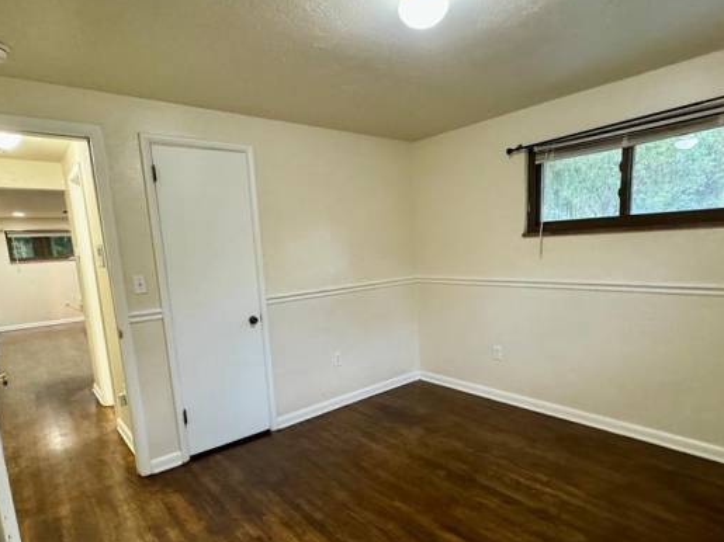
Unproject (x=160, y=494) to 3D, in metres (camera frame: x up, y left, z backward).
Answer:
(-1.30, 1.16, -2.28)

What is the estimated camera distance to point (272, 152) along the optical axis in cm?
311

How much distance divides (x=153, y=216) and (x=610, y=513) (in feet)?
9.71

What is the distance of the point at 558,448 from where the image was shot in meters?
2.62

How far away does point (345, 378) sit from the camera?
356 centimetres

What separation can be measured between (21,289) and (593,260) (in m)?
10.3

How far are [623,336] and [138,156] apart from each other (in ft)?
10.6

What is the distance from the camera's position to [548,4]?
179cm

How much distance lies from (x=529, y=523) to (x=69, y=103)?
318 cm

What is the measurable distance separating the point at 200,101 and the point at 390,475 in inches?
99.8

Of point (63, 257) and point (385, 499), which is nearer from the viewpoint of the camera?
point (385, 499)

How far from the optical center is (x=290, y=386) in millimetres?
3201

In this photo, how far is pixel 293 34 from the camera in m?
1.90

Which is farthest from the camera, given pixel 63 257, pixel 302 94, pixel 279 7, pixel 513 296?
pixel 63 257

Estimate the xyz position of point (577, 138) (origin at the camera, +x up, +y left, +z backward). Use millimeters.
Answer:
(860, -1420, -2904)

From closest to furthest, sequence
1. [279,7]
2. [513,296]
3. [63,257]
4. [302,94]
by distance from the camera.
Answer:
1. [279,7]
2. [302,94]
3. [513,296]
4. [63,257]

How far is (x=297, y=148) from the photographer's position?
326 centimetres

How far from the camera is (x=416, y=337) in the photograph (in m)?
4.15

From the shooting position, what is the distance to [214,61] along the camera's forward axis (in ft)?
6.93

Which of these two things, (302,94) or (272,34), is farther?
(302,94)

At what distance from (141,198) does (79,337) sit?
616cm

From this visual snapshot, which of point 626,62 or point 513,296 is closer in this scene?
point 626,62

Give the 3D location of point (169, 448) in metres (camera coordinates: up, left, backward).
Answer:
(-1.15, 1.24, -2.58)
